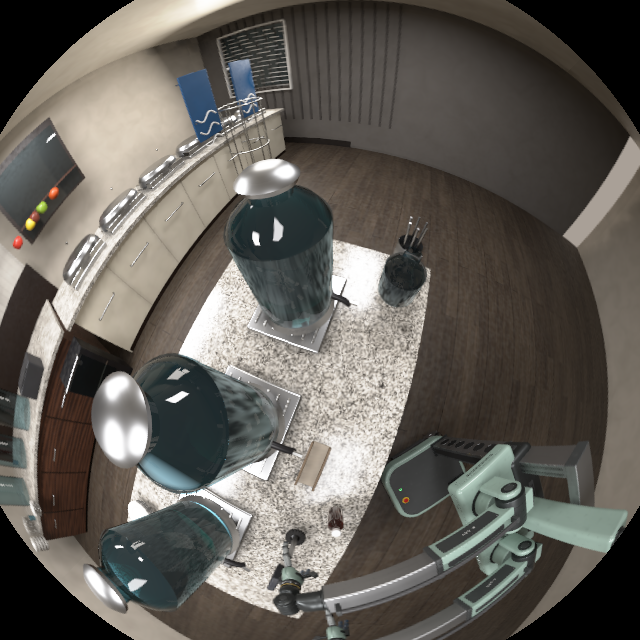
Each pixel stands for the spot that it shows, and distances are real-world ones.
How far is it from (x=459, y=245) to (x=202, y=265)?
3016 millimetres

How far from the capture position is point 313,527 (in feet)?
1.960

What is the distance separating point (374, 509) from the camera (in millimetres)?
1234

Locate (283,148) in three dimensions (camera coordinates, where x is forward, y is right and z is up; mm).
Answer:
(3220, -672, 3156)

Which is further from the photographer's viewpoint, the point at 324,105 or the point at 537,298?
the point at 324,105

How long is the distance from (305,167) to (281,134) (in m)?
0.959

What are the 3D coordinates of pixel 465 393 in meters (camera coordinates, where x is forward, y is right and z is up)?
(1.558, 1.248, -0.630)

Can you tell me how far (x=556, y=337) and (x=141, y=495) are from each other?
4.073 metres

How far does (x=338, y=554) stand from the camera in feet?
1.749

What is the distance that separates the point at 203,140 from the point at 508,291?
4.034 metres

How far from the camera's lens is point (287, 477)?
2.274ft

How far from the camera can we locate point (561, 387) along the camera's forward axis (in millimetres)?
1414

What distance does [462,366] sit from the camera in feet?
5.434

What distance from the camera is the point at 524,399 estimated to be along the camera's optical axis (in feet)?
4.763

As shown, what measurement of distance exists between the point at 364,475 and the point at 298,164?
13.014 ft

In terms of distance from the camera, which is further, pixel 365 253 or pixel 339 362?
pixel 365 253

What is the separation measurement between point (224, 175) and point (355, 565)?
14.392 ft

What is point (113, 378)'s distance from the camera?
231 millimetres

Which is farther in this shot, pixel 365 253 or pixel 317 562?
pixel 365 253

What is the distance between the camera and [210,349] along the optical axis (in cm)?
91.5

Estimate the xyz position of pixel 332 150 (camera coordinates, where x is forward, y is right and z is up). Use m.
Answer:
(3.259, 0.229, 3.103)

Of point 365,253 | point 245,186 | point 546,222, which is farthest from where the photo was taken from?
point 546,222

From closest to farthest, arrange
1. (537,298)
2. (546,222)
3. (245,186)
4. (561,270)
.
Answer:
(245,186) → (537,298) → (561,270) → (546,222)
